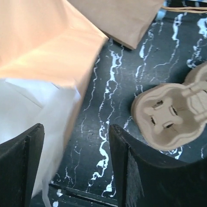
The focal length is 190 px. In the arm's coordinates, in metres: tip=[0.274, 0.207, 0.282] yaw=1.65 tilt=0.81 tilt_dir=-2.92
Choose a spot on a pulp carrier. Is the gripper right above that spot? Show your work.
Pulp carrier: at (199, 99)
Where the gripper would land: (98, 104)
Gap right in the image ≈ 0.176 m
Gap up in the image ≈ 0.014 m
Image right, in the arm's axes = (cos(yaw), sin(yaw)) = (cos(1.65), sin(1.65)) = (-0.079, 0.997)
Image up, in the arm's axes = (-sin(yaw), cos(yaw)) = (-0.997, -0.079)
Move = gap right × image right + gap up × image up = 0.176 × (-0.079, 0.997) + 0.014 × (-0.997, -0.079) = (-0.028, 0.174) m
Goal = tip + move = (0.274, 0.207) + (-0.028, 0.174) = (0.246, 0.381) m
Distance to move = √((-0.028)² + 0.174²) = 0.176 m
Lined up (within 0.02 m)? 0.176 ≥ 0.02, so no
